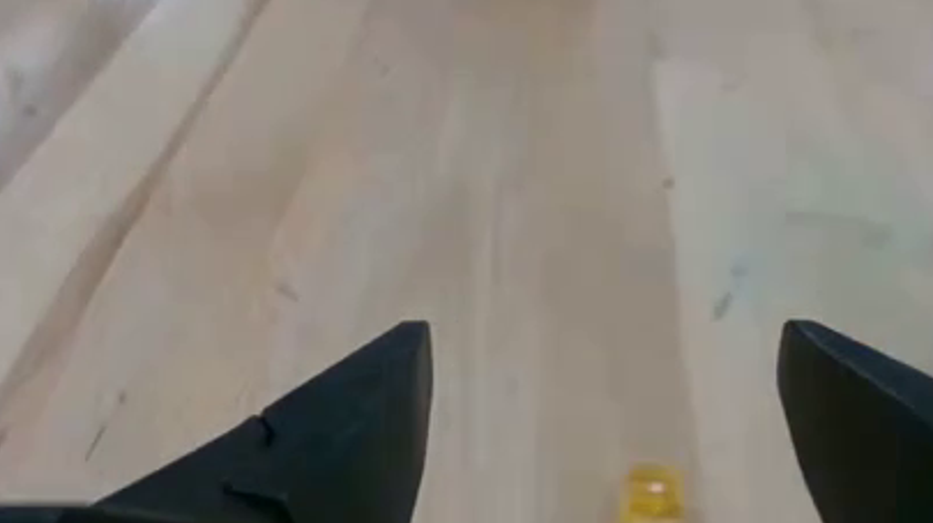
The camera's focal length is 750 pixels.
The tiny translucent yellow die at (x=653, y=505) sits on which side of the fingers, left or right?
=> Right, judging by the image.
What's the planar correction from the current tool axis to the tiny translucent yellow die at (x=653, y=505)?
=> It's 0.021 m right and 0.080 m down in the gripper's frame.
